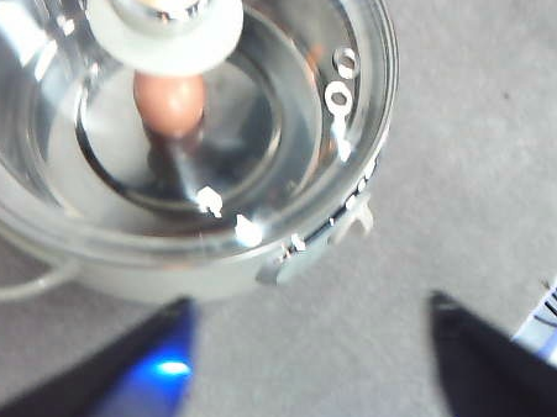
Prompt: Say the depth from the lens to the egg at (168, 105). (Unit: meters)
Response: 0.333 m

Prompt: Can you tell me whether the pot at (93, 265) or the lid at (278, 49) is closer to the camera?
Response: the pot

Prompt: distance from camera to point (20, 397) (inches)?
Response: 3.5 in

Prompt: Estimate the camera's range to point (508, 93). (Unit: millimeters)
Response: 469 mm

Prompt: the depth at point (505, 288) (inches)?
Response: 16.7 in

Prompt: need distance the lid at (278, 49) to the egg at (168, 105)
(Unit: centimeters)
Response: 10.3 cm

